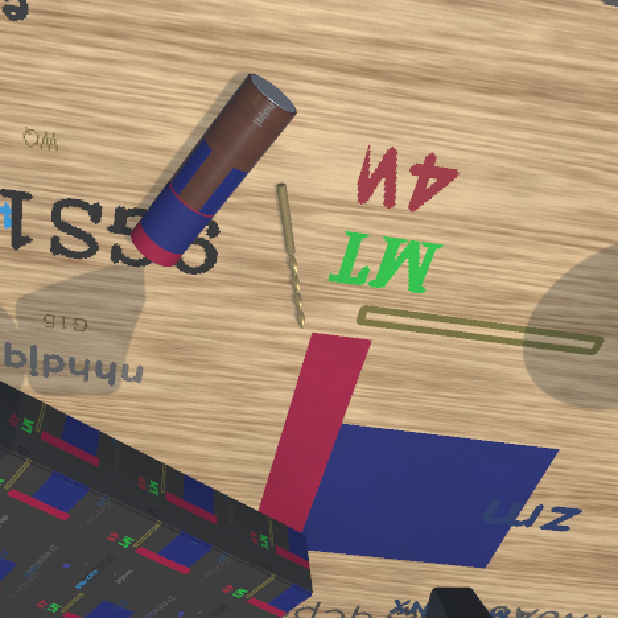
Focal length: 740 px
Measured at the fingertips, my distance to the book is 20.3cm.
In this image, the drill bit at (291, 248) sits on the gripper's right.
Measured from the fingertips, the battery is 14.2cm away.
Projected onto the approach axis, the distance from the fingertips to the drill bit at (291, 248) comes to 15.7cm.
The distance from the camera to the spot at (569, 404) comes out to 30.2cm.
